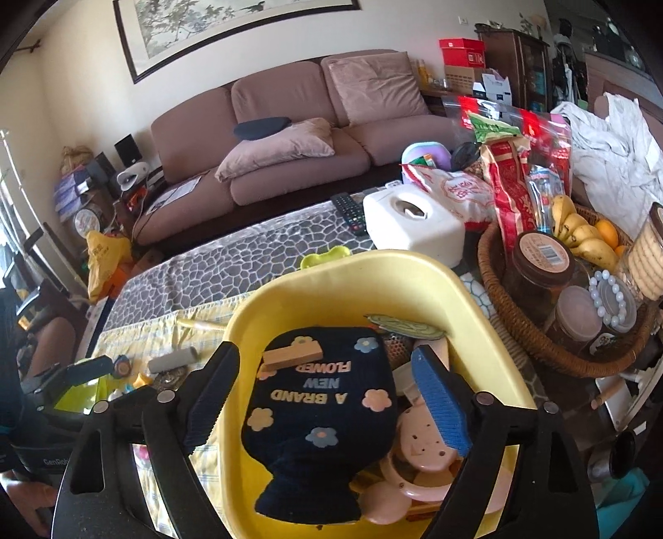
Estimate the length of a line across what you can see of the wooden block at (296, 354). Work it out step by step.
Real size ≈ 5.1 cm
Opposite edges: (263, 362), (321, 349)
Apparent size = √((321 - 263)² + (362 - 349)²) = 59 px
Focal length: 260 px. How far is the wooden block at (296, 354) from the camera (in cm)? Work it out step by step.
Depth = focal length × real size / apparent size = 260 × 5.1 / 59 = 22.5 cm
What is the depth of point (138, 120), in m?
1.223
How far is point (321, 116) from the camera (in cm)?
136.8
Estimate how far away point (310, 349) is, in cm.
21.9
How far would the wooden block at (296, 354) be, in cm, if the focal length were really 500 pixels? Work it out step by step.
Depth = focal length × real size / apparent size = 500 × 5.1 / 59 = 43.2 cm
